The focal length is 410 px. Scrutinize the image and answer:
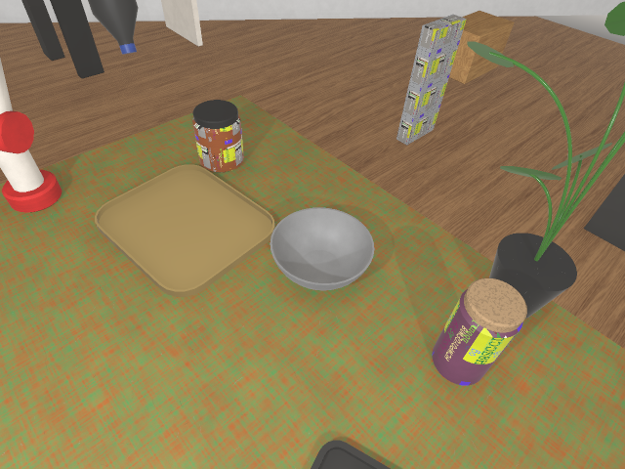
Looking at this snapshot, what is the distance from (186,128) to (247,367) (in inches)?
23.12

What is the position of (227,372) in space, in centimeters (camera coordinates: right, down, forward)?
(-11.1, 17.9, 53.5)

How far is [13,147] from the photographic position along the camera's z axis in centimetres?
63.0

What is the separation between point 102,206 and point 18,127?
0.545 feet

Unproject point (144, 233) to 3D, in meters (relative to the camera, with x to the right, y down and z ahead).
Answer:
(-0.282, -0.002, 0.691)

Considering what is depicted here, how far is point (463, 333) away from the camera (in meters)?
0.470

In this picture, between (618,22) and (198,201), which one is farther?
(198,201)

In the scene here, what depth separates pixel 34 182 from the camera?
69.9 cm

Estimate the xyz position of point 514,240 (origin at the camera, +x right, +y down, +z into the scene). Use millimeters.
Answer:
(289, 9, 593)

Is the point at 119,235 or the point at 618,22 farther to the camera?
the point at 119,235

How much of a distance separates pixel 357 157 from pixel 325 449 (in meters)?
1.984

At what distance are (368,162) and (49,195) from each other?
5.857ft

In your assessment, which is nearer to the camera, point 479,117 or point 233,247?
point 233,247

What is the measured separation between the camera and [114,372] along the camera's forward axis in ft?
1.731

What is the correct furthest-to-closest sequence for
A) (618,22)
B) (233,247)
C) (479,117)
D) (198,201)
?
(479,117)
(198,201)
(233,247)
(618,22)

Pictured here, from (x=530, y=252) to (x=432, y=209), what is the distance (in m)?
1.508

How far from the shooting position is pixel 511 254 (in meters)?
0.574

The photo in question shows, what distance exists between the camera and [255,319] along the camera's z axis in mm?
592

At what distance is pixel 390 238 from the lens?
0.713 meters

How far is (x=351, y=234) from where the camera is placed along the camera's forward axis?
673 mm

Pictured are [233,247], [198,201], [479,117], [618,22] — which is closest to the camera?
[618,22]

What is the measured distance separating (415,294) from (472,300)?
184mm

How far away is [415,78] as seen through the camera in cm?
216.4
